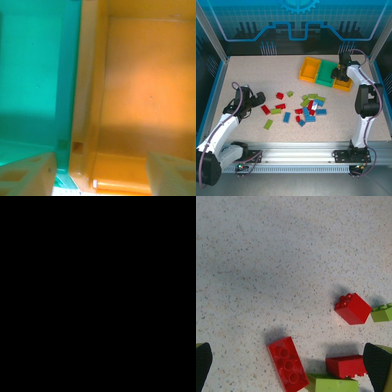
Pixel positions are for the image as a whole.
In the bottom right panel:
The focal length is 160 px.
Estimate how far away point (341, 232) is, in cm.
30.9
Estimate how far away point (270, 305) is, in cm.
23.0
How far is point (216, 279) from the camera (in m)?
0.21
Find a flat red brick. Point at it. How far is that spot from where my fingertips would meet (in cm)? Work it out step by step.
Where the fingertips would meet: at (287, 351), depth ~ 9.3 cm
Flat red brick: at (287, 367), depth ~ 19.8 cm
Ahead = object depth - fingertip depth = 19.8 - 9.3 = 10.5 cm
Right of the fingertips ~ 0.2 cm
Down from the fingertips ~ 5.8 cm
Total distance = sqrt(ahead**2 + right**2 + down**2) = sqrt(10.5**2 + 0.2**2 + 5.8**2) = 12.0 cm
